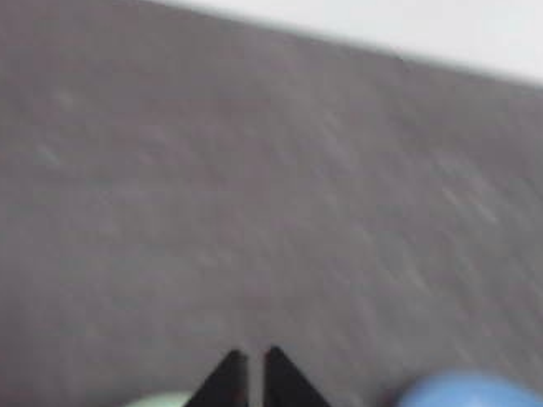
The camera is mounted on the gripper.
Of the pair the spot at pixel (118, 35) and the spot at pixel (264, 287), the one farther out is the spot at pixel (118, 35).
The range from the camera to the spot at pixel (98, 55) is 26.1 inches.
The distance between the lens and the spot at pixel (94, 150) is 22.5 inches.
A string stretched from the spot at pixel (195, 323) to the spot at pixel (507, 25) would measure 25.0 inches.
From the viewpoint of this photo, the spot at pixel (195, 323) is 19.5 inches away.
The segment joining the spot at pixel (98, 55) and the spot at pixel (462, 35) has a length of 18.9 inches.
